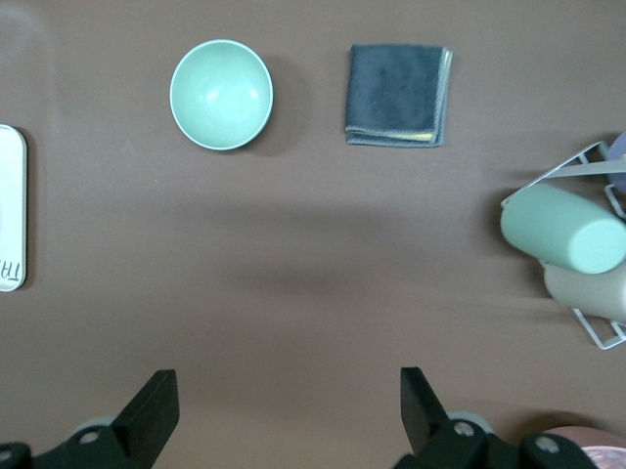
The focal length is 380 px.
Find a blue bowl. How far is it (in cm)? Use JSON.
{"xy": [220, 90], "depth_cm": 51.3}
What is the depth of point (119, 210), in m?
0.575
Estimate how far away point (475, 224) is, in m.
0.492
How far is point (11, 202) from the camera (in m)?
0.599
